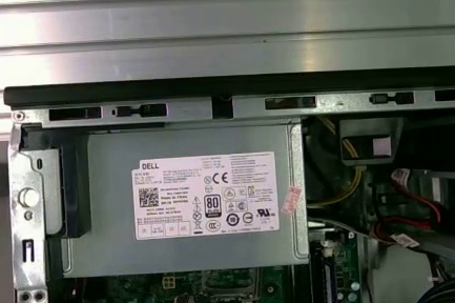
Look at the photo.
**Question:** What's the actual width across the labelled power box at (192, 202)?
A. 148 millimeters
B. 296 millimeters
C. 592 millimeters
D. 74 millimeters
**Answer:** D. 74 millimeters

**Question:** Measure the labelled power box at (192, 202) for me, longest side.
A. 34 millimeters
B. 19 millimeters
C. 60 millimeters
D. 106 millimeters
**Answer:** D. 106 millimeters

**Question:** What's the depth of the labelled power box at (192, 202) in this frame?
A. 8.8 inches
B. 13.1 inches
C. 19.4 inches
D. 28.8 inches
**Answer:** A. 8.8 inches

